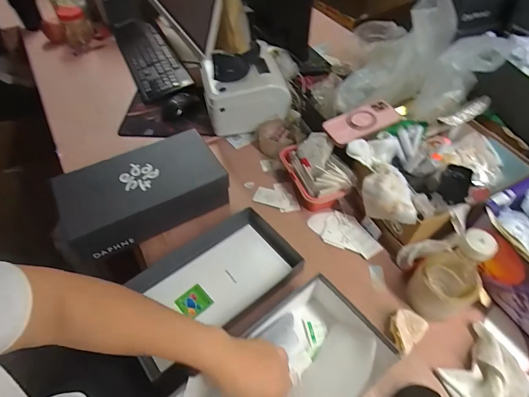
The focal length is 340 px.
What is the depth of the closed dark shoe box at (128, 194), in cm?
67.1
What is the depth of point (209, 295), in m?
0.584
